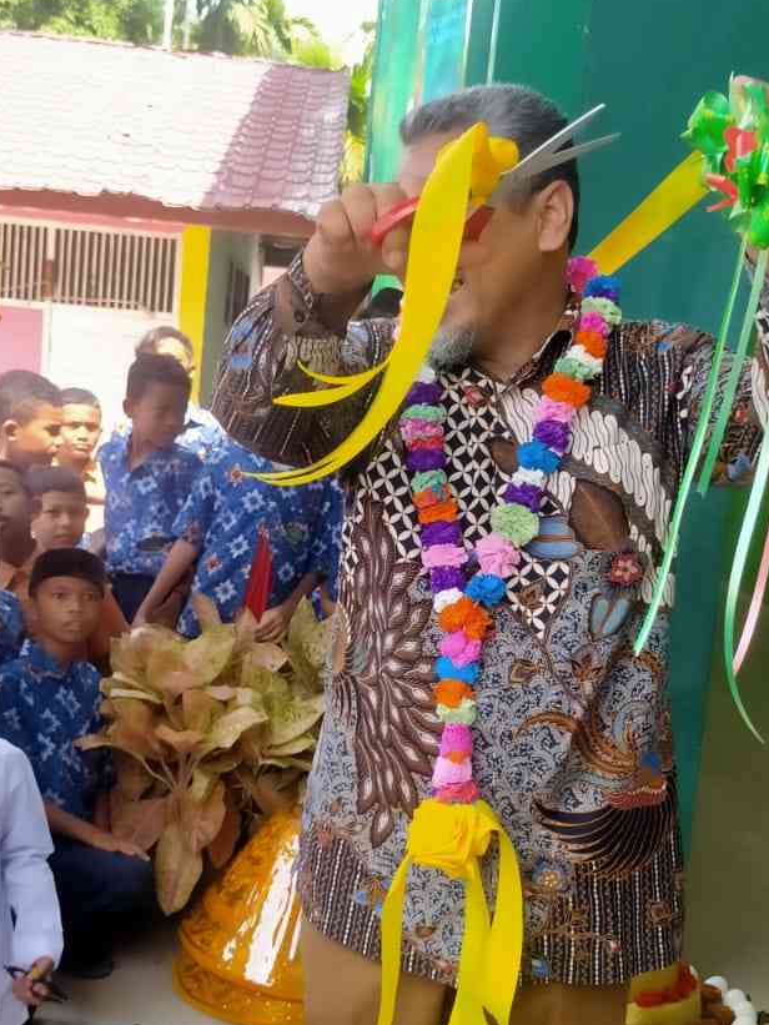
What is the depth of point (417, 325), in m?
1.297
